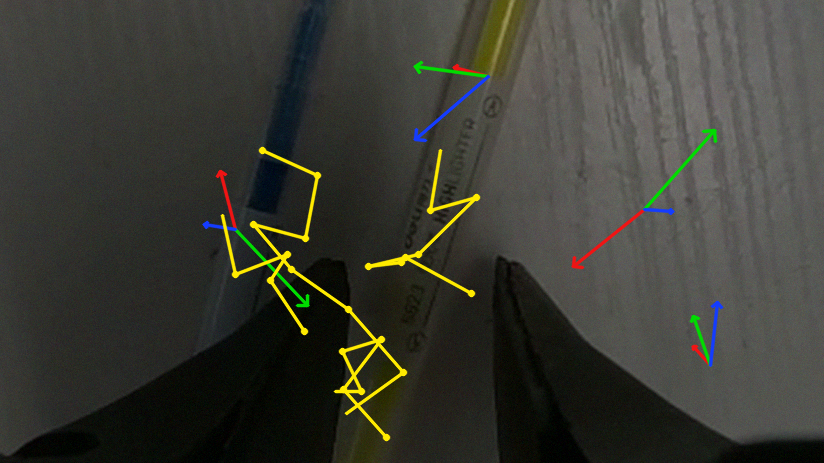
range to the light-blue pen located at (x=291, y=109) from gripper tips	0.035 m
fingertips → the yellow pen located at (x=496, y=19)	0.044 m
